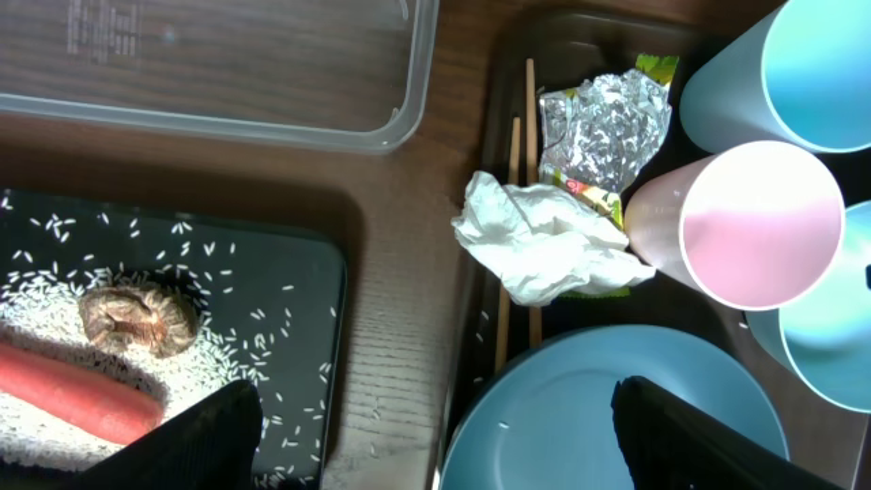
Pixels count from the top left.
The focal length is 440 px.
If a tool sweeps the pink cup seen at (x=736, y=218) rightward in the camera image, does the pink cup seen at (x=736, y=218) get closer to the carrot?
No.
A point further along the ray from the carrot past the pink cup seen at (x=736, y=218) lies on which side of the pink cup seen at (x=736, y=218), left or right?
Right.
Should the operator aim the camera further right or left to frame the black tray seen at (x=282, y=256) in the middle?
Left.
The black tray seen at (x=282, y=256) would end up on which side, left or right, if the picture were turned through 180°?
Right.
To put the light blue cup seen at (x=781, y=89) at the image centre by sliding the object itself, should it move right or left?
Left.
